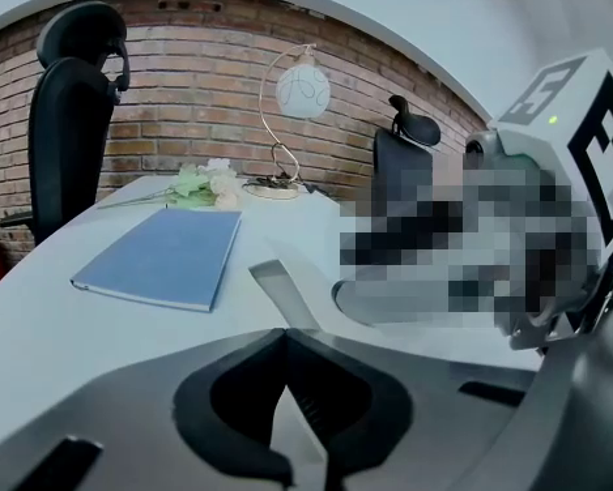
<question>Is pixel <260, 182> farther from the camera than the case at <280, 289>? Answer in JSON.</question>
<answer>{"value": true}</answer>
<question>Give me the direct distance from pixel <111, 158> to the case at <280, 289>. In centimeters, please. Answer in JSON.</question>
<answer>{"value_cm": 78.7}</answer>
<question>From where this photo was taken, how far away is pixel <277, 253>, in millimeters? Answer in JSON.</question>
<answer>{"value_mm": 255}</answer>
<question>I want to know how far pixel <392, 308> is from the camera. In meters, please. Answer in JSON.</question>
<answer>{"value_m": 0.090}</answer>
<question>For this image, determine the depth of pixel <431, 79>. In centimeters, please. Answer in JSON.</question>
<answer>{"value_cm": 77.6}</answer>
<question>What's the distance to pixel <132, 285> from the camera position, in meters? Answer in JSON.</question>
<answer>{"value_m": 0.136}</answer>
